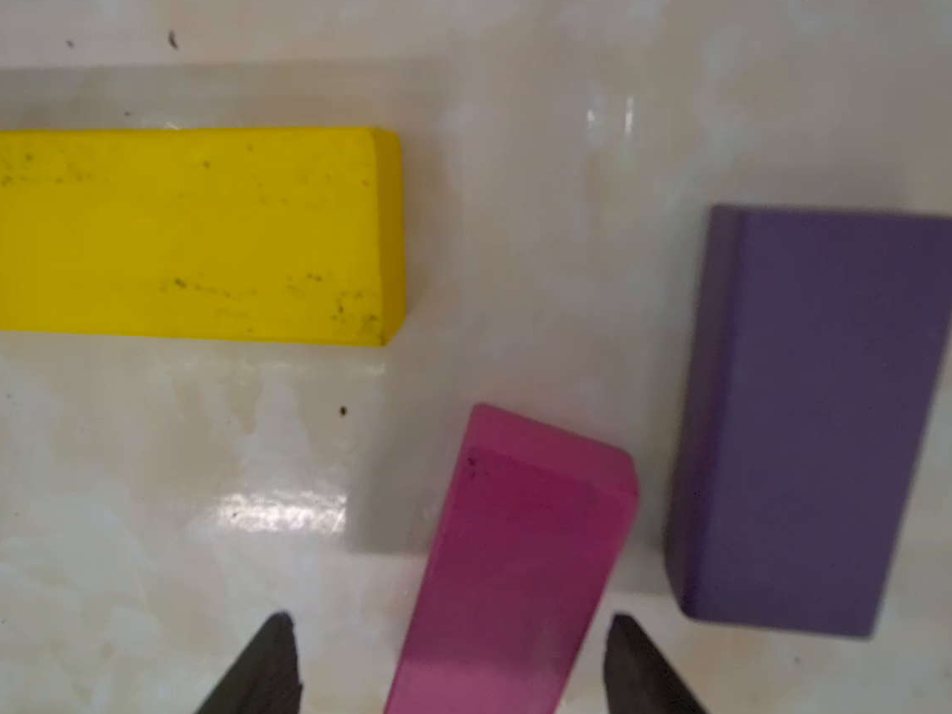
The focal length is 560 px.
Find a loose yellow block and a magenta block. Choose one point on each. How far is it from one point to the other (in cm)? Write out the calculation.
Loose yellow block: pixel (120, 236), depth ≈ 9.0 cm
Magenta block: pixel (509, 586), depth ≈ 9.2 cm
Offset in the image plane ≈ 8.2 cm
Depth offset = 9.2 − 9.0 = 0.2 cm
Total distance = √(offset in the image plane² + depth offset²) = √(8.2² + 0.2²) = 8.2 cm
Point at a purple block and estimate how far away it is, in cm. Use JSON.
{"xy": [806, 411], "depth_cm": 8.2}
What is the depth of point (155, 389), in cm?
11.3
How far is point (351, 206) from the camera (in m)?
0.083
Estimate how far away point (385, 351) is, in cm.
10.5
